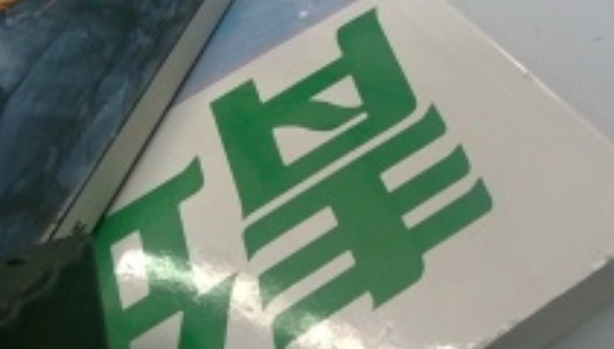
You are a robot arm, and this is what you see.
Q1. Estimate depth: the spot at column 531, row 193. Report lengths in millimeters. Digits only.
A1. 94

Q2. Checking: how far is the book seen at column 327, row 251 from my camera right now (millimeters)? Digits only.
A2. 97

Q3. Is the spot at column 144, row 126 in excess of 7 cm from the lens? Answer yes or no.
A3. yes

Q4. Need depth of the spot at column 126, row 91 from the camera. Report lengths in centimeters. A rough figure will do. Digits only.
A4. 12

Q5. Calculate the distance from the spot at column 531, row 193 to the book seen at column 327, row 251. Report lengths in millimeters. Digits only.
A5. 32

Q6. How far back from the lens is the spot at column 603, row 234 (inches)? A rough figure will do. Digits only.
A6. 3

